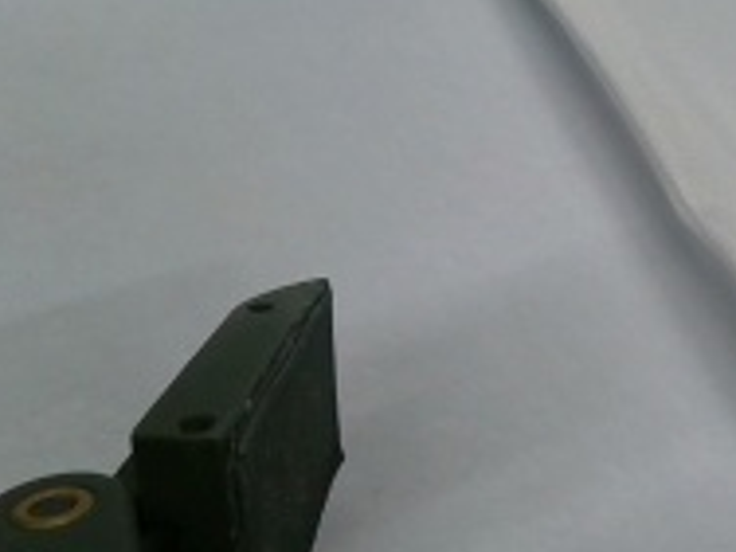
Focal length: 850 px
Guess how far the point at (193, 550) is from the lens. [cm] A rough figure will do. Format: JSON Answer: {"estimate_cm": 7}
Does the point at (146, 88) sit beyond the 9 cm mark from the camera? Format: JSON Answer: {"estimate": true}
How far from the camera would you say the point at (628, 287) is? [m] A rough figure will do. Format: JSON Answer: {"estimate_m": 0.16}
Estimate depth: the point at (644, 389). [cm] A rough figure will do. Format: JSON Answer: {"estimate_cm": 15}
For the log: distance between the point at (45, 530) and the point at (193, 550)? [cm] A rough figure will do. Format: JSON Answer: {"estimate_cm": 1}
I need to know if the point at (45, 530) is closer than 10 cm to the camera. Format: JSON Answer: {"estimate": true}
